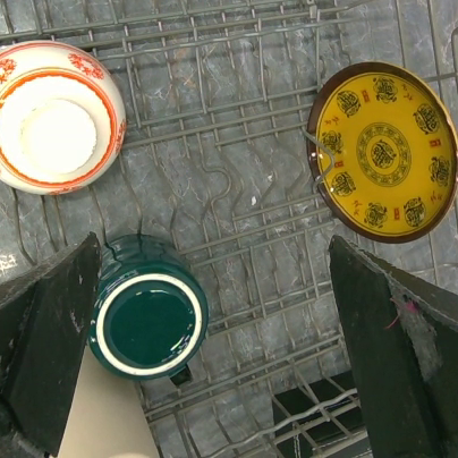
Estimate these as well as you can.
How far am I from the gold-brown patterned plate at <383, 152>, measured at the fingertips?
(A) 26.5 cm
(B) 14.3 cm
A
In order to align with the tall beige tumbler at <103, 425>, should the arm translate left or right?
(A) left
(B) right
A
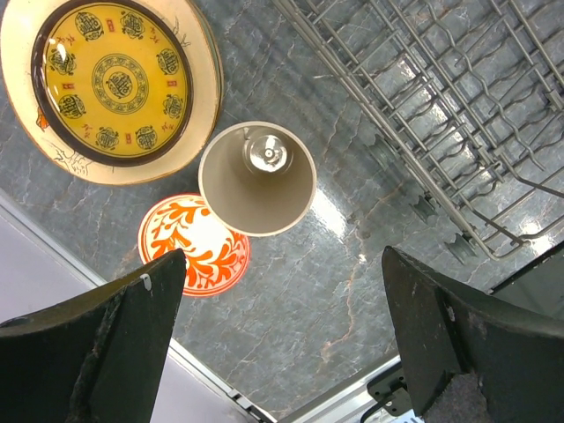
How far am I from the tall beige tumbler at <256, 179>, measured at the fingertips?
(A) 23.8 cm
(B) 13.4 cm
A
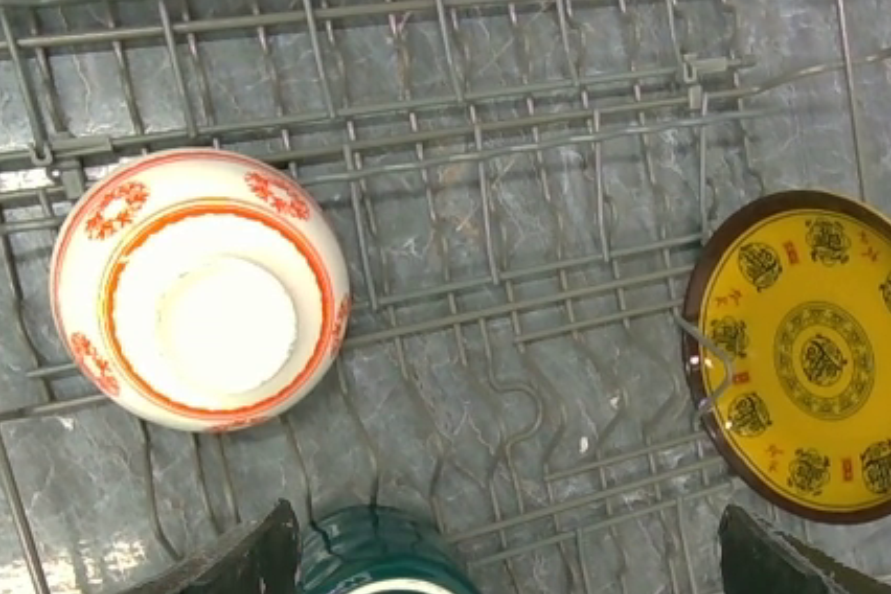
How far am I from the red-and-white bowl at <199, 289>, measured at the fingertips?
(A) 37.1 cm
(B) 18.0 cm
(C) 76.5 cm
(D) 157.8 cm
B
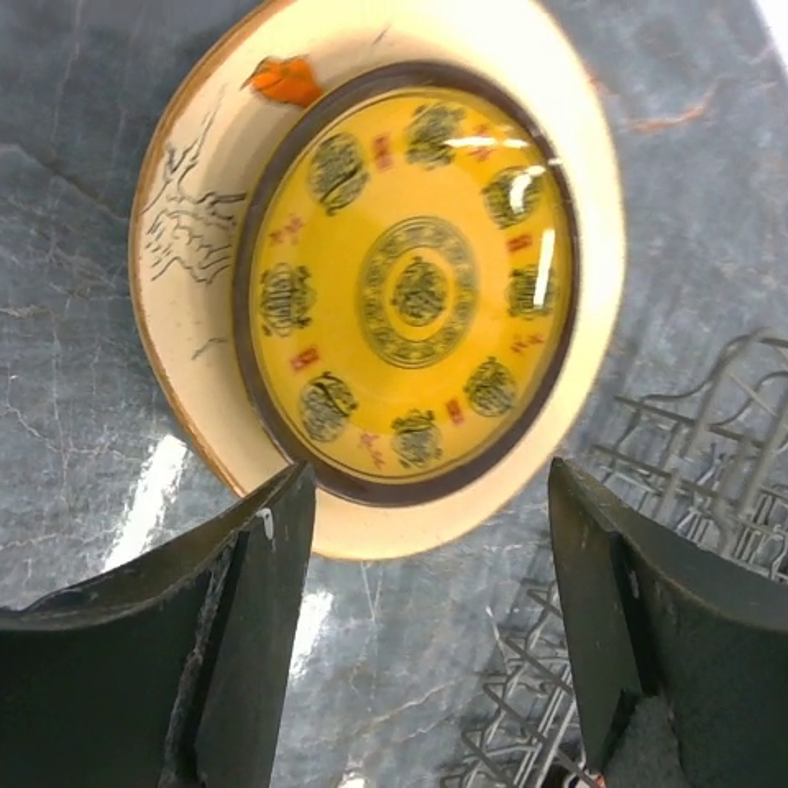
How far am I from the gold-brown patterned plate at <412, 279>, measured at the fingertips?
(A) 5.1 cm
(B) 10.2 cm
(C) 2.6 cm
B
